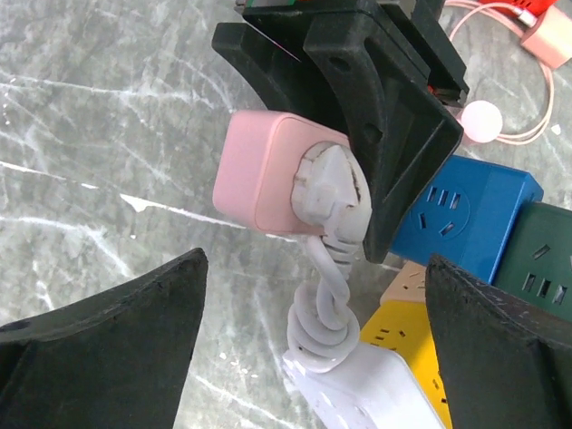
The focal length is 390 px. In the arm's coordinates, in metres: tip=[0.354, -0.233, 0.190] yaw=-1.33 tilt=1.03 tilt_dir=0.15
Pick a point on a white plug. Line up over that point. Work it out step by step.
White plug: pixel (363, 396)
Where the gripper would land: (316, 259)
Error right in the image ≈ 0.025 m
Error up in the image ≈ -0.060 m
Image right, in the arm's axes = (cos(yaw), sin(yaw)) = (cos(-1.33), sin(-1.33)) = (0.238, -0.971)
Image up, in the arm's axes = (-sin(yaw), cos(yaw)) = (0.971, 0.238)
Move = error right * image right + error up * image up = 0.025 * (0.238, -0.971) + (-0.060) * (0.971, 0.238) = (-0.052, -0.039) m
Target = tip + move = (0.354, -0.233) + (-0.052, -0.039) = (0.302, -0.272) m
Length of the move = sqrt((-0.052)^2 + (-0.039)^2) = 0.065 m
Lined up before the move (within 0.02 m)? 0.065 >= 0.02, so no
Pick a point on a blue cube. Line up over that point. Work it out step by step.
Blue cube: pixel (457, 224)
Where the gripper would land: (316, 259)
Error right in the image ≈ 0.071 m
Error up in the image ≈ 0.018 m
Image right, in the arm's axes = (cos(yaw), sin(yaw)) = (cos(-1.33), sin(-1.33)) = (0.238, -0.971)
Image up, in the arm's axes = (-sin(yaw), cos(yaw)) = (0.971, 0.238)
Move = error right * image right + error up * image up = 0.071 * (0.238, -0.971) + 0.018 * (0.971, 0.238) = (0.034, -0.065) m
Target = tip + move = (0.354, -0.233) + (0.034, -0.065) = (0.388, -0.298) m
Length of the move = sqrt(0.034^2 + (-0.065)^2) = 0.073 m
Lined up before the move (within 0.02 m)? 0.073 >= 0.02, so no
